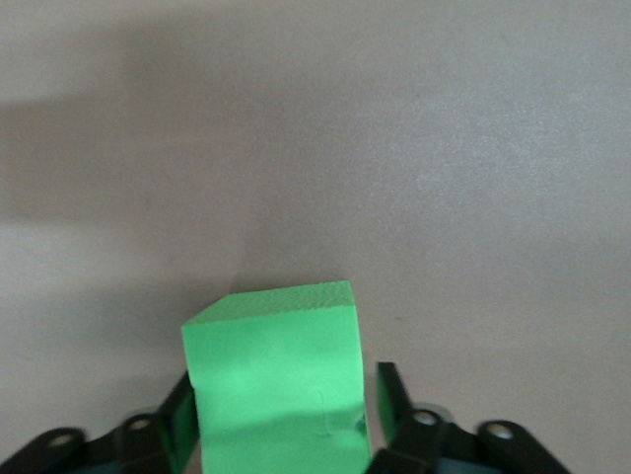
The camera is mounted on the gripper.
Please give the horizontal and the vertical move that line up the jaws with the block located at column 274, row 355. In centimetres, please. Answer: left: 0.5 centimetres / up: 2.3 centimetres
